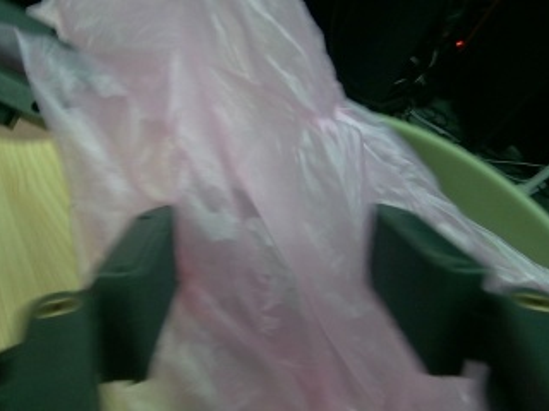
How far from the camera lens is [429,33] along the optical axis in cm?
157.7

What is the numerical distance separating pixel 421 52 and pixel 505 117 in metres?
0.423

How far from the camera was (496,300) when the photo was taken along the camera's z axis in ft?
0.208

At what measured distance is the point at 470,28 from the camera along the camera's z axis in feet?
5.718

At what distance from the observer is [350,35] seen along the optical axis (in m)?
1.553

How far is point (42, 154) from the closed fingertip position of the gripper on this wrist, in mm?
353

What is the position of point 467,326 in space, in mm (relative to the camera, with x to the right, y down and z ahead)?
(35, 22, 70)

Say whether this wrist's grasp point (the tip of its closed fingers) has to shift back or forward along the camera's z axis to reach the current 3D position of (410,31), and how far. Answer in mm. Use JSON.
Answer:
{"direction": "forward", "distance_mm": 1334}

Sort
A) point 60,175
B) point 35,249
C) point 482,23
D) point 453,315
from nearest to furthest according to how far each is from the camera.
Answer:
1. point 453,315
2. point 35,249
3. point 60,175
4. point 482,23

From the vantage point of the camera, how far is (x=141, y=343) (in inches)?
2.54

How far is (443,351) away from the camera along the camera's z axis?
7.2cm

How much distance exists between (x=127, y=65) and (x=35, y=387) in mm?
95

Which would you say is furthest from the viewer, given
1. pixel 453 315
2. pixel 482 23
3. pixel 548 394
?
pixel 482 23

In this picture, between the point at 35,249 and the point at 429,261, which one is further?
the point at 35,249

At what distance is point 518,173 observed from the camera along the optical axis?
1.776m

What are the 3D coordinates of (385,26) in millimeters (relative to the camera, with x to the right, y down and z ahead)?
(424, -693, 1475)

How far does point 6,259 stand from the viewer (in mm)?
294

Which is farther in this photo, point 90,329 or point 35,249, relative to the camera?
point 35,249

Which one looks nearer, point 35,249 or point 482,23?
point 35,249

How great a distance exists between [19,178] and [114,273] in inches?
14.08

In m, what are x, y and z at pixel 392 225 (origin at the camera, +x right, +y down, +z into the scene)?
(0.027, 0.005, 0.087)

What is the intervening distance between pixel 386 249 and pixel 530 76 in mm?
1628

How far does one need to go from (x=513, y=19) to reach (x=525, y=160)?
638 mm

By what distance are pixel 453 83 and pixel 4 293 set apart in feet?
6.720

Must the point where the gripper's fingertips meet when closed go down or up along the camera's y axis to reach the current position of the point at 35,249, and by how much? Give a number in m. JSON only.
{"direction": "down", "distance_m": 0.030}

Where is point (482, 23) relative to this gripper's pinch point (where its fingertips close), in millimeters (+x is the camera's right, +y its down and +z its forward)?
(896, -798, 1571)

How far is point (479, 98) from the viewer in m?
1.663
